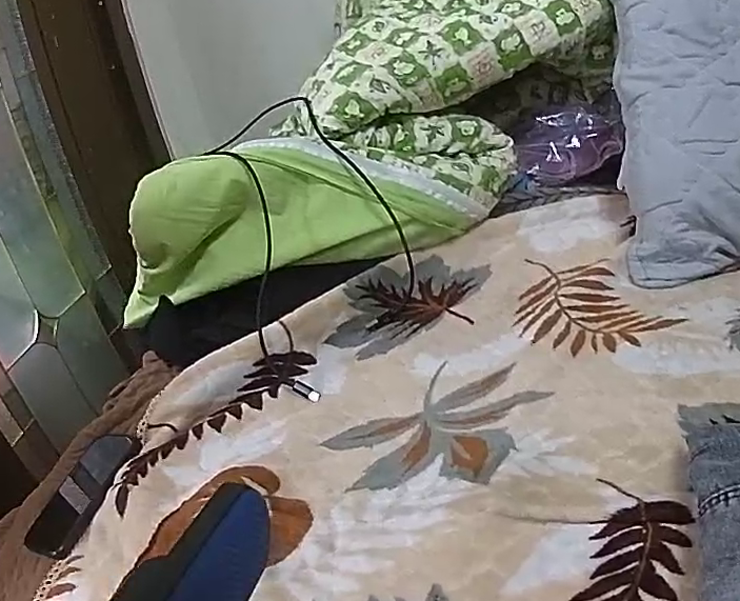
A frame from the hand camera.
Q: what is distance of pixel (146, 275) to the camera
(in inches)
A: roughly 27.8 inches
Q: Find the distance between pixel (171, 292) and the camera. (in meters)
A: roughly 0.693 meters
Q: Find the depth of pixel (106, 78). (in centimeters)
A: roughly 108.1 centimeters
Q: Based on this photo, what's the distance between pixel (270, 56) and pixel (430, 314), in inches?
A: roughly 28.7 inches
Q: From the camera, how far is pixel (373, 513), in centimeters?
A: roughly 43.1 centimeters
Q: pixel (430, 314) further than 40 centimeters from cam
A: yes
